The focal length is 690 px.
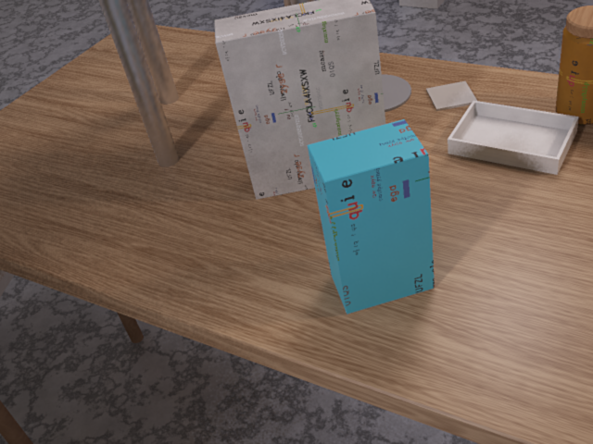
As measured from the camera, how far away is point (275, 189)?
86.0 centimetres

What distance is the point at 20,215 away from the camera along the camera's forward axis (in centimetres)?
92.2

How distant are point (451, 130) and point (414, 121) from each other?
0.185 ft

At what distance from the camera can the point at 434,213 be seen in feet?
2.608

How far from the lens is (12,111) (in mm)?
1148

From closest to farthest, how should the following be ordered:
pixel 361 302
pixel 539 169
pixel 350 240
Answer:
pixel 350 240
pixel 361 302
pixel 539 169

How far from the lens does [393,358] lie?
0.650m

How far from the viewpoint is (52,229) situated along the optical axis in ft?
2.916

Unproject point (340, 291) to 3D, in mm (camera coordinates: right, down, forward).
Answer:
(45, 71, 701)

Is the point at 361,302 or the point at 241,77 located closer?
the point at 361,302

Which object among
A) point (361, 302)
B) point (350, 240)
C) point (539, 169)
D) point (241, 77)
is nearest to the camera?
point (350, 240)

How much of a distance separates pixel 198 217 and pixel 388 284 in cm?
28.2

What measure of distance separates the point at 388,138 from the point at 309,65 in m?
0.179

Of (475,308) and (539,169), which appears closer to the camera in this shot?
(475,308)

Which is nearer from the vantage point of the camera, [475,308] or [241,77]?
[475,308]

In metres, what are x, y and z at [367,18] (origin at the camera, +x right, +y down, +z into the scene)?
(0.075, -0.217, 0.729)

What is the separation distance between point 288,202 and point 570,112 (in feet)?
1.240

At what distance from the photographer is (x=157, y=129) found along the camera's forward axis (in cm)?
91.5

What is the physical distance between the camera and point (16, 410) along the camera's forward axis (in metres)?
1.454

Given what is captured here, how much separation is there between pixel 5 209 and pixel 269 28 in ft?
1.494

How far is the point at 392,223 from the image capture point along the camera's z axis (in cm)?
63.7

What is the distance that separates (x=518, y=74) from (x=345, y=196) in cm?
51.6

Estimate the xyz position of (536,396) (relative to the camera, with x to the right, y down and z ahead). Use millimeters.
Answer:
(210, 153, 594)
